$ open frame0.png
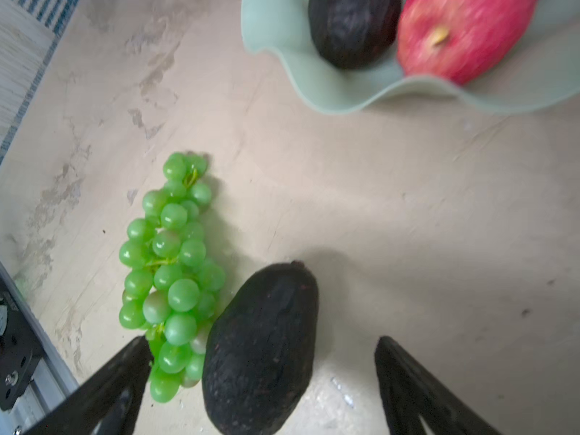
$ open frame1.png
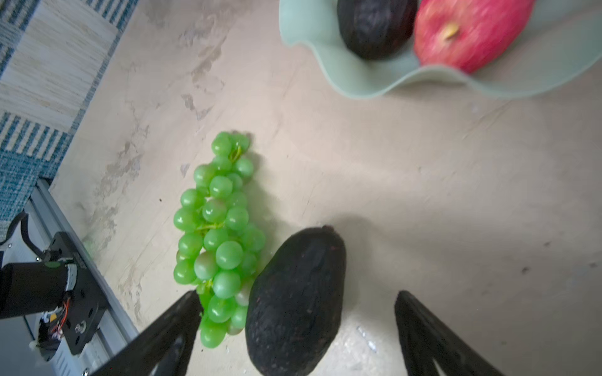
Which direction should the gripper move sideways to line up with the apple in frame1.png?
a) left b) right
b)

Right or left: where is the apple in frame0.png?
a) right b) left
a)

